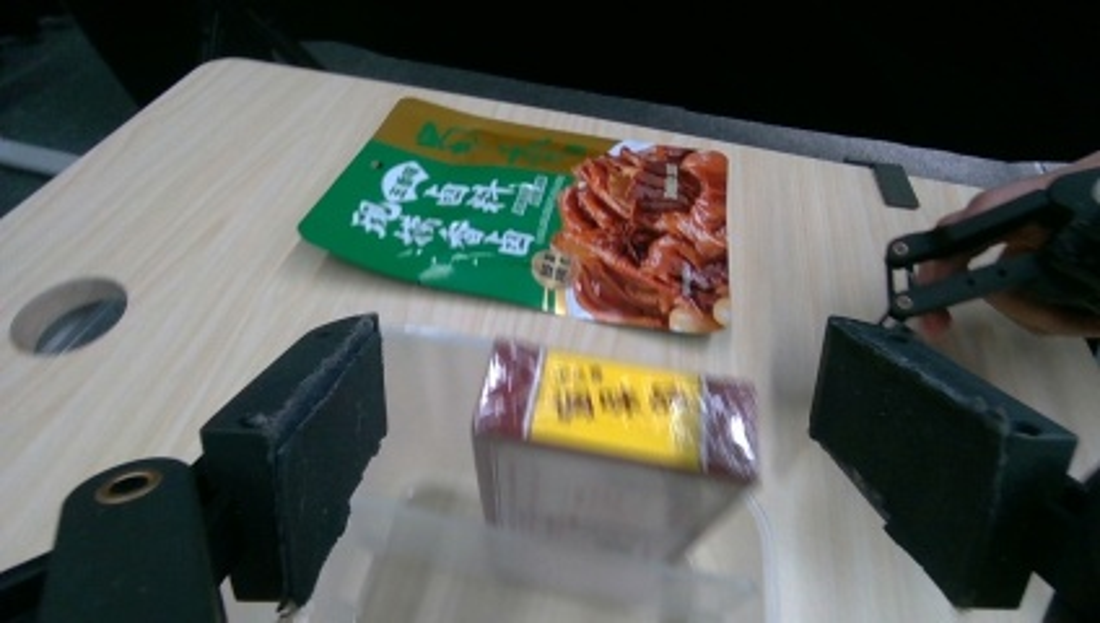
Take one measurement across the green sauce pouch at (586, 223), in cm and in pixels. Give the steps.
Real size: about 22.7 cm
Edges: (336, 180), (724, 248)
Size in pixels = sqrt((724 - 336)^2 + (248 - 180)^2) = 394 px
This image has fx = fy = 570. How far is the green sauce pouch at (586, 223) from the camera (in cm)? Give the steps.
Depth = focal length * real size / size in pixels = 570 * 22.7 / 394 = 32.8 cm
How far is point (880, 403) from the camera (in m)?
0.080
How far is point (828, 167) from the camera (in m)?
0.391
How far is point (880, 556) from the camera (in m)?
0.226
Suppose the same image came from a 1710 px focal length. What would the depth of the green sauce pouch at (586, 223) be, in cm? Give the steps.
Depth = focal length * real size / size in pixels = 1710 * 22.7 / 394 = 98.5 cm
